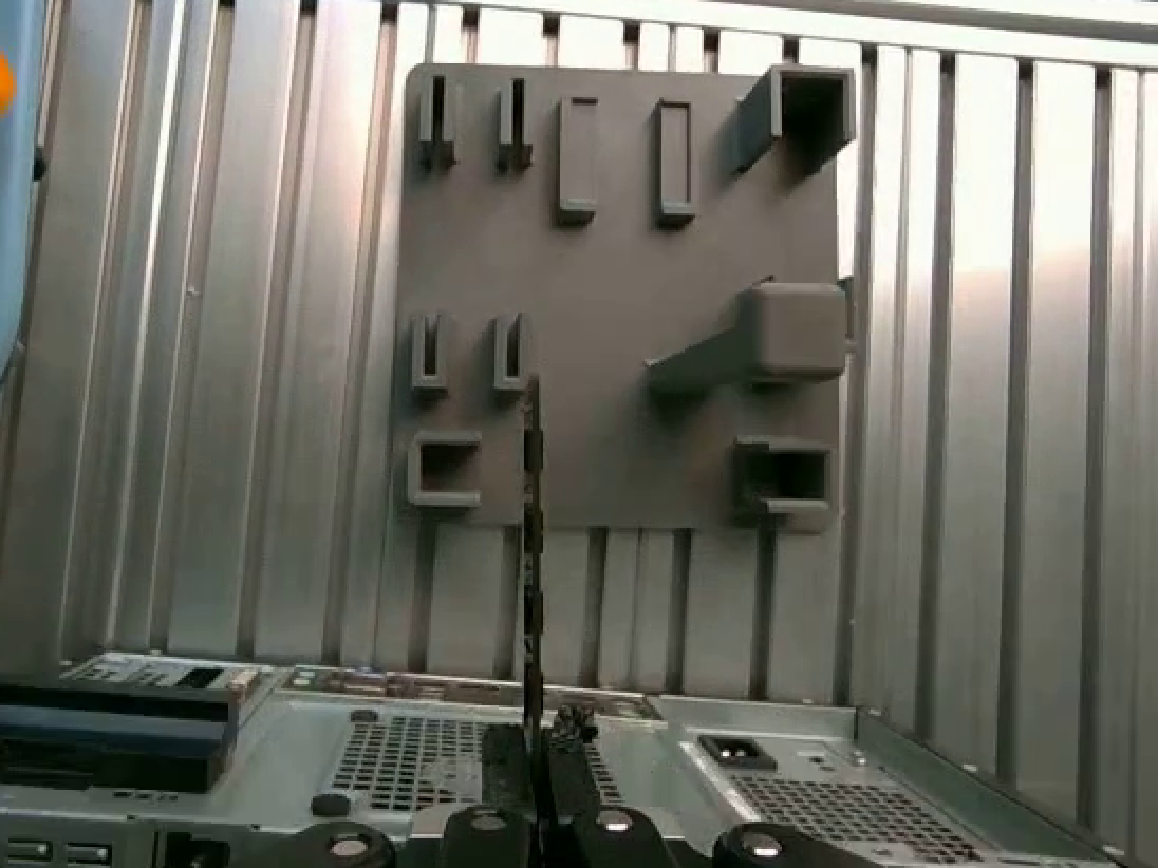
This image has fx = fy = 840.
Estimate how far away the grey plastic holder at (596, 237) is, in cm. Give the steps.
Actual size: about 21.5 cm
Opposite edges: (613, 526), (629, 72)
Size in the image = sqrt((629 - 613)^2 + (526 - 72)^2) = 454 px
Depth = focal length * actual size / size in the image = 840 * 21.5 / 454 = 39.8 cm
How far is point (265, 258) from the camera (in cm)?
39.2
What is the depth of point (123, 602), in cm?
38.0
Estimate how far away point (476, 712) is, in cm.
32.7
